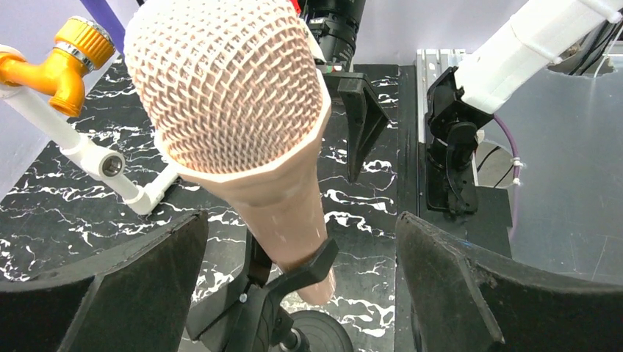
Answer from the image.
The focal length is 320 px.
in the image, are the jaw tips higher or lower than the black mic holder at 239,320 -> higher
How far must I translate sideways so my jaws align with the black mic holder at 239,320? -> 1.1 inches left
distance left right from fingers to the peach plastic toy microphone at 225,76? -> 0.6 inches left
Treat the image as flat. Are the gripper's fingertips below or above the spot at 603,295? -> above
